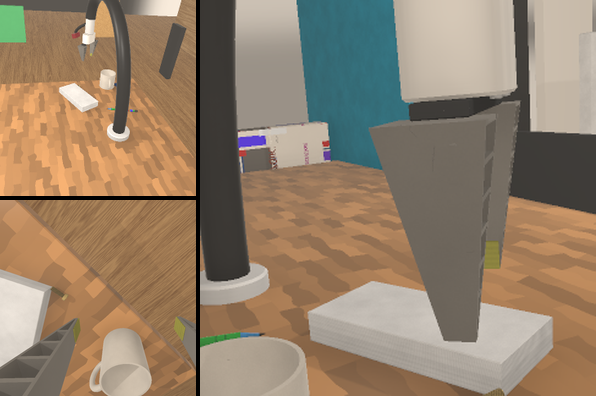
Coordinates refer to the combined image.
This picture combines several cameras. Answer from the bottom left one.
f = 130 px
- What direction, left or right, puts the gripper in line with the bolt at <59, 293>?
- Left, as far as I can tell.
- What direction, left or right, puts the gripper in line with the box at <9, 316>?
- Left, as far as I can tell.
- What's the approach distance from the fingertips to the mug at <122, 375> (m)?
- 0.080 m or so.
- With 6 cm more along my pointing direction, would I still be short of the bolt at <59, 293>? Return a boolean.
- True
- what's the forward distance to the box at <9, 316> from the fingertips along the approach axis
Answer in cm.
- Approximately 9.3 cm.
